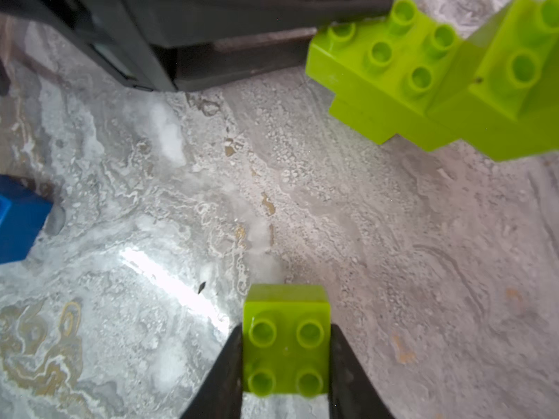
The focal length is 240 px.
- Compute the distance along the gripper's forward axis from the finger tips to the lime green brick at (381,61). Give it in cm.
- 4 centimetres.
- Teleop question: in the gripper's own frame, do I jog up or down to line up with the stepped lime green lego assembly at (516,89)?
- Up.
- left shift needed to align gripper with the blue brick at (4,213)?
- Yep.
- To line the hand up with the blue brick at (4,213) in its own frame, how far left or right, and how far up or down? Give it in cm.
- Left: 12 centimetres, up: 4 centimetres.
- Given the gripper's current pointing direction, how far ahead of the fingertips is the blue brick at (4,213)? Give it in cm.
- 3 centimetres.
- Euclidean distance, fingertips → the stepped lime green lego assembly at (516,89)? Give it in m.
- 0.11 metres.
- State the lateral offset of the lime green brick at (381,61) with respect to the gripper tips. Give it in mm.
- Right: 35 millimetres.
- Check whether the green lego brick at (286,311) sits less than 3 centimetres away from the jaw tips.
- Yep.
